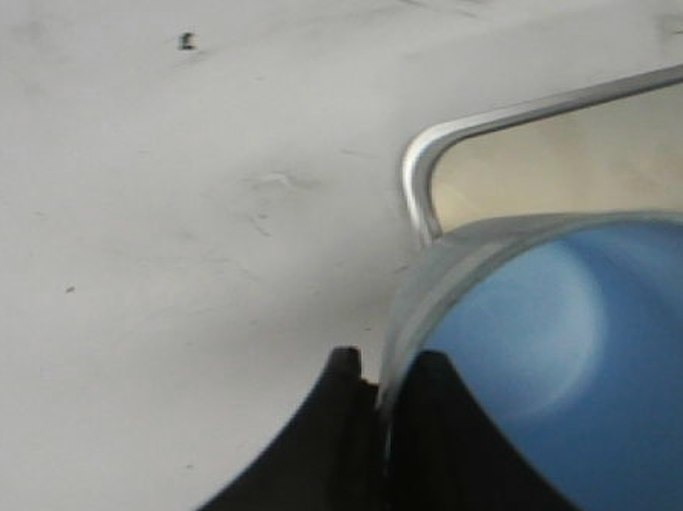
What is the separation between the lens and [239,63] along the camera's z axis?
0.313 meters

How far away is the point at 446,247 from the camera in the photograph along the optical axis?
0.859ft

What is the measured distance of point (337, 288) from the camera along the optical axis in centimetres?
31.2

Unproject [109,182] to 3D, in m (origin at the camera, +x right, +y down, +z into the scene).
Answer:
(-0.093, -0.029, 0.311)

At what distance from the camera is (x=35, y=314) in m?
0.310

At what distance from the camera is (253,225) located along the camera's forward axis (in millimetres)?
312

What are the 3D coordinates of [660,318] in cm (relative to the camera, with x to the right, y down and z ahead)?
(7.5, 1.5, 17.3)

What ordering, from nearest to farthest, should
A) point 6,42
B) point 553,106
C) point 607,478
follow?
point 607,478 < point 553,106 < point 6,42

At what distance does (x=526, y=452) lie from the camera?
18.5 centimetres

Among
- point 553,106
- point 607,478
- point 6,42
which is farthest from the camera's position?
point 6,42

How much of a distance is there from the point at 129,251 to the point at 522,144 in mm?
162

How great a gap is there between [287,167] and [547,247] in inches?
5.77

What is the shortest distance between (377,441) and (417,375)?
0.49 inches

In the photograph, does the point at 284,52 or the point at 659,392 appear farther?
the point at 284,52

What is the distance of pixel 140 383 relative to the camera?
12.21 inches

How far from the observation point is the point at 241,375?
31.1 cm

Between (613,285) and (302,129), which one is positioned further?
(302,129)

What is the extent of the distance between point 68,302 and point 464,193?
6.42 inches

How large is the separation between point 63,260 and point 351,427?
24.2cm

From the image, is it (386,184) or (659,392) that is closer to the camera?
(659,392)

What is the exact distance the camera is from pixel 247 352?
1.021 feet

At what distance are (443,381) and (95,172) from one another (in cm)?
23.6

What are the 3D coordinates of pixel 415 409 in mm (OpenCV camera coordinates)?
(10, 21, 104)
